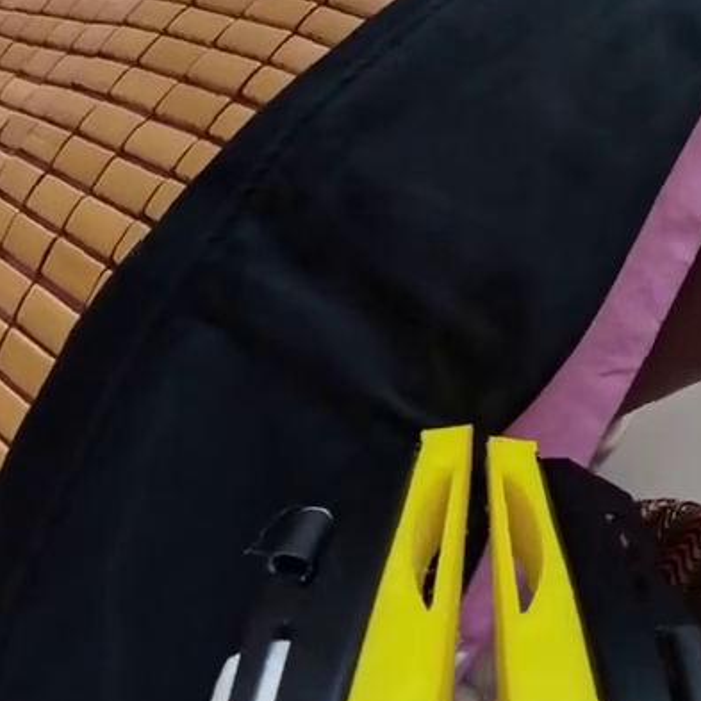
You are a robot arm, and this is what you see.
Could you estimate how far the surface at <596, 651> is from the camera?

5.9 centimetres.

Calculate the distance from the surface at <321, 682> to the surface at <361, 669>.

Roughly 0.6 centimetres in a straight line.

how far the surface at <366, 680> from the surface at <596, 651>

The distance is about 3.5 centimetres.

